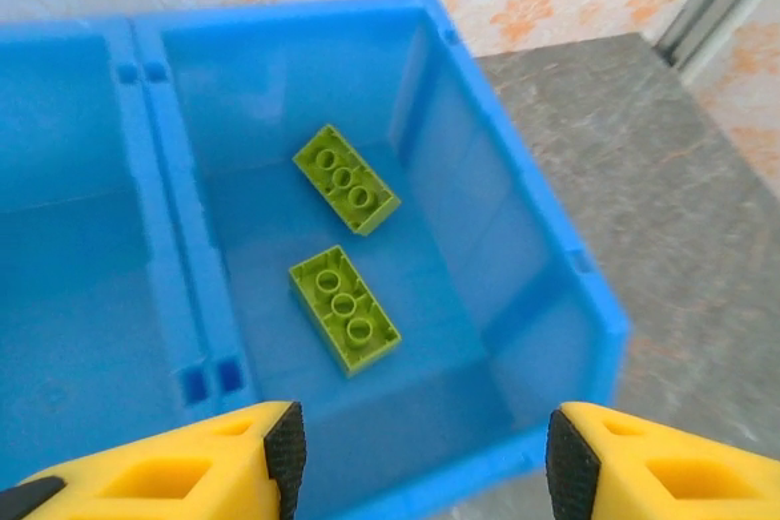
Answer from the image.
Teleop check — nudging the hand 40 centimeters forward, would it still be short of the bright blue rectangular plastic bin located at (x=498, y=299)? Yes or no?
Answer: No.
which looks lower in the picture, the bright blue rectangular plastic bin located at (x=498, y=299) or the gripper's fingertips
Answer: The gripper's fingertips.
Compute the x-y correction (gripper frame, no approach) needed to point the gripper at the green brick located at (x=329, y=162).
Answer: Left: 6.1 centimeters, down: 3.0 centimeters.
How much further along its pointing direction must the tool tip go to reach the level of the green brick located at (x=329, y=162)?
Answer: 24.2 centimeters.
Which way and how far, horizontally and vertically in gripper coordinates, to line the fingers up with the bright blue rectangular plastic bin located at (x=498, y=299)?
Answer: Right: 3.8 centimeters, down: 7.9 centimeters.
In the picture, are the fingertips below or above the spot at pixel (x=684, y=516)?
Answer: Above.
